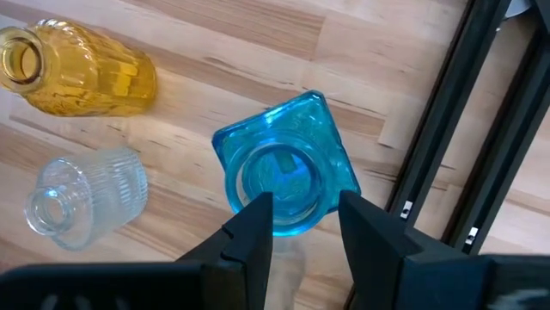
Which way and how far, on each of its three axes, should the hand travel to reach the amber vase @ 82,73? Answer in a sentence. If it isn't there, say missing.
The gripper-frame move from the fingertips to the amber vase @ 82,73 is 13.0 cm left, 4.3 cm up and 7.6 cm forward.
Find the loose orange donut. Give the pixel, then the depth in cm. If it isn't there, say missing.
missing
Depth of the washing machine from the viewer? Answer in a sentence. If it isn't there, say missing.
missing
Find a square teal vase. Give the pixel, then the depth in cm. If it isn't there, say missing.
288,164, 12.3 cm
